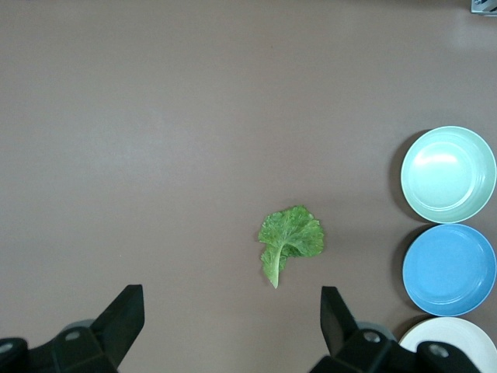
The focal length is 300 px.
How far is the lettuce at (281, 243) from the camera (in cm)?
62.7
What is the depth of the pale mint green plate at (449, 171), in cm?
61.6
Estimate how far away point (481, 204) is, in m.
0.615
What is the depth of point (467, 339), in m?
0.652
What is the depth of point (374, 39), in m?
0.612
